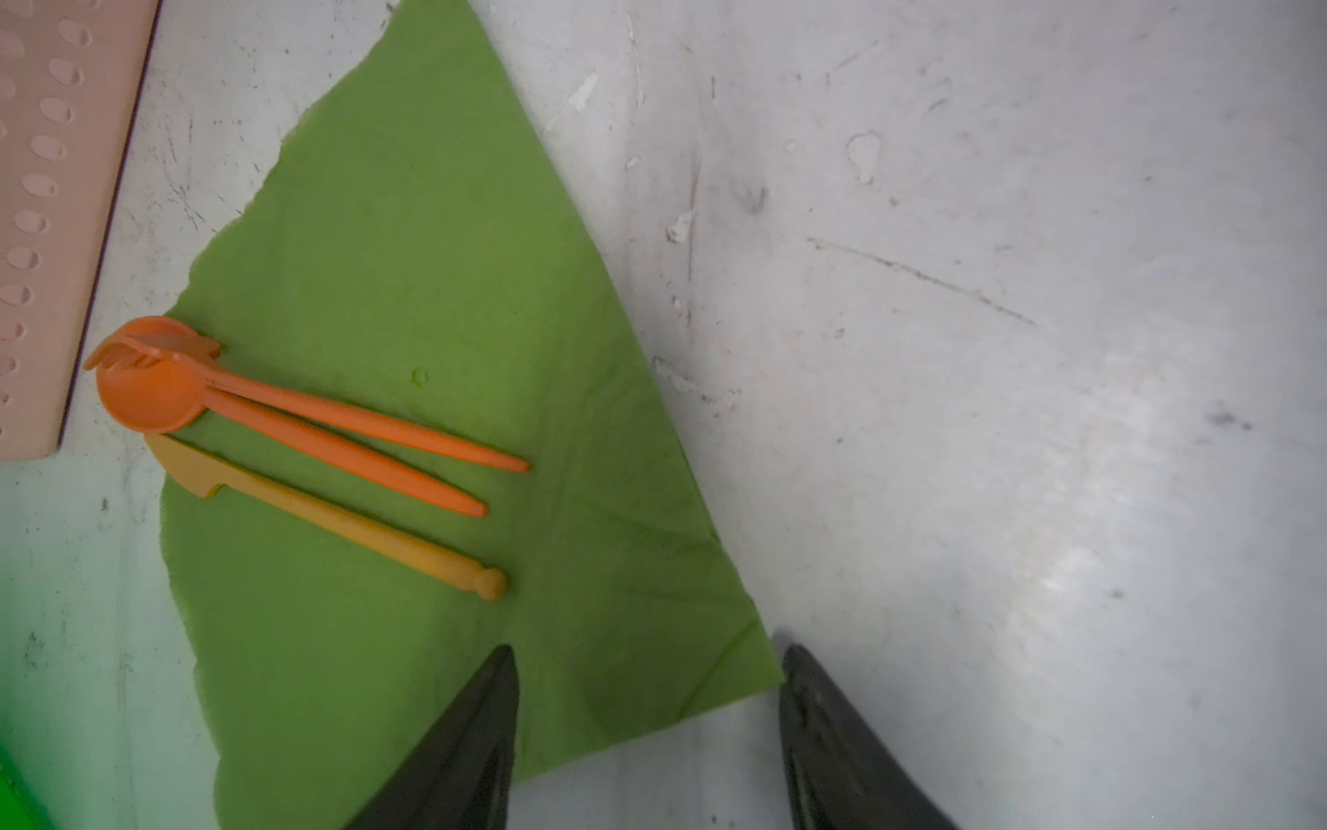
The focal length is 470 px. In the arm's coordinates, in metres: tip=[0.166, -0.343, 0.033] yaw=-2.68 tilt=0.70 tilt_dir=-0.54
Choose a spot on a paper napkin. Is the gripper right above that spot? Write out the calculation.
Paper napkin: at (430, 252)
Where the gripper would land: (649, 677)
Gap right in the picture ≈ -0.072 m
Gap up in the picture ≈ 0.098 m
Picture right, in the arm's axes = (cos(yaw), sin(yaw)) = (cos(-2.68), sin(-2.68)) = (-0.895, -0.445)
Picture up, in the arm's axes = (-sin(yaw), cos(yaw)) = (0.445, -0.895)
Move = gap right · picture right + gap up · picture up = -0.072 · (-0.895, -0.445) + 0.098 · (0.445, -0.895) = (0.108, -0.056) m
Target = tip + move = (0.166, -0.343) + (0.108, -0.056) = (0.274, -0.399) m
Distance to move = √(0.108² + (-0.056)²) = 0.122 m
Lined up (within 0.02 m)? 0.122 ≥ 0.02, so no
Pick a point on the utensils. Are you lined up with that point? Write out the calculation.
Utensils: at (345, 456)
Where the gripper would land: (649, 677)
Gap right in the picture ≈ -0.100 m
Gap up in the picture ≈ 0.043 m
Picture right, in the arm's axes = (cos(yaw), sin(yaw)) = (cos(-2.68), sin(-2.68)) = (-0.895, -0.445)
Picture up, in the arm's axes = (-sin(yaw), cos(yaw)) = (0.445, -0.895)
Move = gap right · picture right + gap up · picture up = -0.100 · (-0.895, -0.445) + 0.043 · (0.445, -0.895) = (0.109, 0.006) m
Target = tip + move = (0.166, -0.343) + (0.109, 0.006) = (0.275, -0.337) m
Distance to move = √(0.109² + 0.006²) = 0.109 m
Lined up (within 0.02 m)? 0.109 ≥ 0.02, so no
